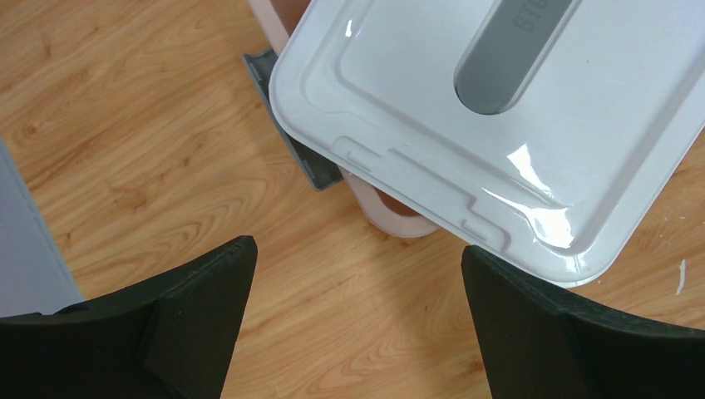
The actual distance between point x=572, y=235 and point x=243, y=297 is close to 16.3 centimetres.
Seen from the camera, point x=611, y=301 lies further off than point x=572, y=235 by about 15.5 centimetres.
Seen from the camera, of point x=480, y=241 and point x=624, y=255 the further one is point x=624, y=255.
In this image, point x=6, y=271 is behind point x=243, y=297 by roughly 23.4 centimetres.
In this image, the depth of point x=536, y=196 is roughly 18.5 centimetres.
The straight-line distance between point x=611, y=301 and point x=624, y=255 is 4.6 centimetres.
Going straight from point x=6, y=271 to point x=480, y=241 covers 47.2 centimetres.
